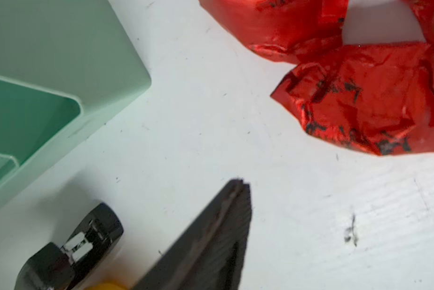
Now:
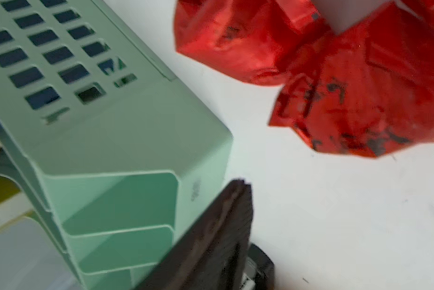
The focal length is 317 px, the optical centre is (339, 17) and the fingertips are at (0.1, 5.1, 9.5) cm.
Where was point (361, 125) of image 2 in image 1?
[373, 126]
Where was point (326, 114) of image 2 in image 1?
[339, 106]
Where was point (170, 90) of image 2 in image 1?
[94, 7]
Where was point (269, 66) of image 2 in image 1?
[282, 43]
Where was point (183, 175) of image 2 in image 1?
[88, 109]
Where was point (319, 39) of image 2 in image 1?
[328, 38]
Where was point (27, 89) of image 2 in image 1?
out of view
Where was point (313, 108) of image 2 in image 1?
[327, 97]
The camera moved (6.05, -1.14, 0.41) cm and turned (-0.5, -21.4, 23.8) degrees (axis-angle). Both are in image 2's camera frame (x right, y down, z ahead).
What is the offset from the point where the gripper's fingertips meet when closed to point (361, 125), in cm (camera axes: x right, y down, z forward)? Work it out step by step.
Same point in image 1: (373, 126)
Lens distortion: small
Without the rotation = (373, 126) rotated by (0.5, 21.4, -23.8) degrees = (550, 86)
Shift in x = 550 − 361 = 189 px
Pixels from centre = 550 − 339 = 211 px
Depth = (focal length × move right − pixels from centre × move ahead) / shift = (317 × 6.05 − 211 × 0.41) / 189 = (1917.85 − 86.51) / 189 = 1831.34 / 189 = 9.7 cm
Right of the camera ≈ 0.7 cm
Down from the camera ≈ 3.1 cm
Offset = (right, down, depth) − fingertips = (0.7, 3.1, 9.7) − (0.1, 5.1, 9.5) = (0.6, -2.0, 0.2) cm
Is that point where the fingertips would close? maybe
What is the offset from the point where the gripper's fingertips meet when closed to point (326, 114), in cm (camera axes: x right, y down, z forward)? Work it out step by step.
Same point in image 1: (339, 106)
Lens distortion: small
Without the rotation = (339, 106) rotated by (0.5, 21.4, -23.8) degrees = (500, 77)
Shift in x = 500 − 326 = 174 px
Pixels from centre = 500 − 339 = 161 px
Depth = (focal length × move right − pixels from centre × move ahead) / shift = (317 × 6.05 − 161 × 0.41) / 174 = (1917.85 − 66.01) / 174 = 1851.84 / 174 = 10.6 cm
Right of the camera ≈ -0.4 cm
Down from the camera ≈ 3.0 cm
Offset = (right, down, depth) − fingertips = (-0.4, 3.0, 10.6) − (0.1, 5.1, 9.5) = (-0.5, -2.1, 1.1) cm
Is that point where the fingertips would close? no
